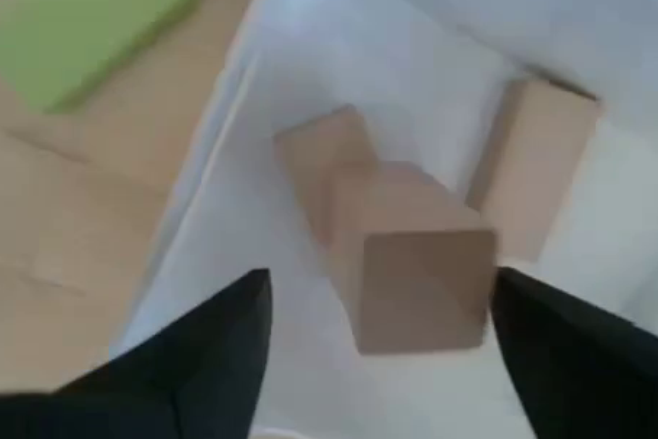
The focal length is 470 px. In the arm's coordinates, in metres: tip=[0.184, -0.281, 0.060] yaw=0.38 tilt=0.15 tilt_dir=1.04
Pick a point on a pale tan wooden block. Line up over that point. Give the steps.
Pale tan wooden block: pixel (413, 265)
Going straight down, the gripper lands at: (386, 293)
Error right in the picture ≈ 0.004 m
Error up in the picture ≈ 0.010 m
Picture right, in the arm's axes = (cos(yaw), sin(yaw)) = (cos(0.38), sin(0.38)) = (0.929, 0.371)
Picture up, in the arm's axes = (-sin(yaw), cos(yaw)) = (-0.371, 0.929)
Move = error right × picture right + error up × picture up = 0.004 × (0.929, 0.371) + 0.010 × (-0.371, 0.929) = (0.000, 0.011) m
New position = tip + move = (0.184, -0.281) + (0.000, 0.011) = (0.184, -0.270) m
Distance to move = √(0.000² + 0.011²) = 0.011 m
Lined up before moving (within 0.02 m)? 0.011 < 0.02, so yes
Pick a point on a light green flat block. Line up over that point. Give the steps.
Light green flat block: pixel (80, 25)
Going straight down, the gripper lands at: (386, 293)
Error right in the picture ≈ -0.081 m
Error up in the picture ≈ 0.064 m
Picture right, in the arm's axes = (cos(yaw), sin(yaw)) = (cos(0.38), sin(0.38)) = (0.929, 0.371)
Picture up, in the arm's axes = (-sin(yaw), cos(yaw)) = (-0.371, 0.929)
Move = error right × picture right + error up × picture up = -0.081 × (0.929, 0.371) + 0.064 × (-0.371, 0.929) = (-0.099, 0.029) m
New position = tip + move = (0.184, -0.281) + (-0.099, 0.029) = (0.085, -0.252) m
Distance to move = √((-0.099)² + 0.029²) = 0.103 m
Lined up before moving (within 0.02 m)? 0.103 ≥ 0.02, so no
